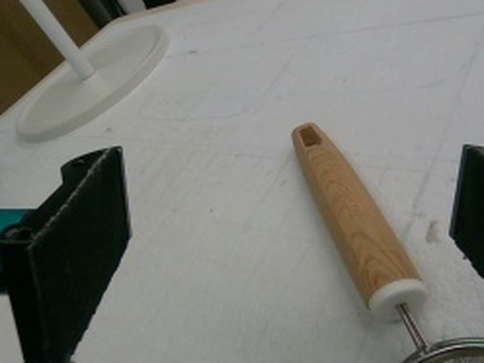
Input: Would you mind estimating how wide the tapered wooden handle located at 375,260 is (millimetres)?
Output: 21 millimetres
